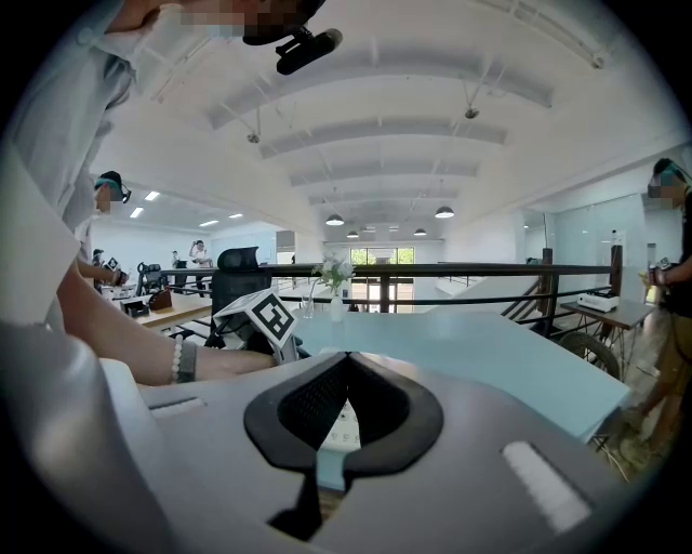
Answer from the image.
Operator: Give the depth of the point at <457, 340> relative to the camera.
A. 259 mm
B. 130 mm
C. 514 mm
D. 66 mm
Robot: C
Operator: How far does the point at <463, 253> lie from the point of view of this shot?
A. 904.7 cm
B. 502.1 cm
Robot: B
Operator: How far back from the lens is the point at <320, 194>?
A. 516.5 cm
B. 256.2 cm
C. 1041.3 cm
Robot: A
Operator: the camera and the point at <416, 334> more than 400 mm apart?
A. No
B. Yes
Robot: B
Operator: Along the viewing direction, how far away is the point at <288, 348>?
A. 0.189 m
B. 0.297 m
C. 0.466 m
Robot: A
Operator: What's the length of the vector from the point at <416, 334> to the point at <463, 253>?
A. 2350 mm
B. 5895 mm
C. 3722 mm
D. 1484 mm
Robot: B
